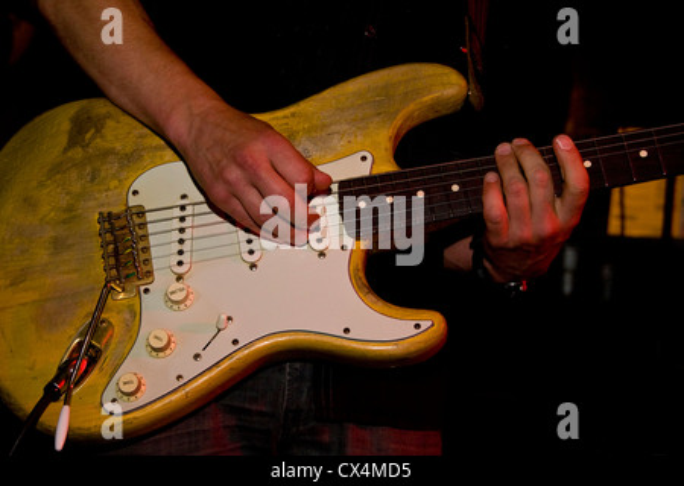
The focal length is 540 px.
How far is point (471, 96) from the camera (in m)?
0.561
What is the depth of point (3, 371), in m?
0.476
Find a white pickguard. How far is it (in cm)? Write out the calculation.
Pixel: (239, 286)
Edge pixels: (142, 295), (430, 322)
Span in pixels = sqrt((430 - 142)**2 + (322 - 295)**2) = 289 px
True span ~ 26.5 cm
Depth = focal length * true span / span in pixels = 540 * 26.5 / 289 = 49.5 cm
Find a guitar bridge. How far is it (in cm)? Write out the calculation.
Pixel: (126, 251)
Edge pixels: (123, 211), (128, 296)
Span in pixels = sqrt((128 - 123)**2 + (296 - 211)**2) = 85 px
True span ~ 7.9 cm
Depth = focal length * true span / span in pixels = 540 * 7.9 / 85 = 50.2 cm
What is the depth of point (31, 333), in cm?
48.3
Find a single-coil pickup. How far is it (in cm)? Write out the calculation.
Pixel: (183, 237)
Edge pixels: (180, 274), (184, 199)
Span in pixels = sqrt((184 - 180)**2 + (274 - 199)**2) = 75 px
True span ~ 7.0 cm
Depth = focal length * true span / span in pixels = 540 * 7.0 / 75 = 50.4 cm
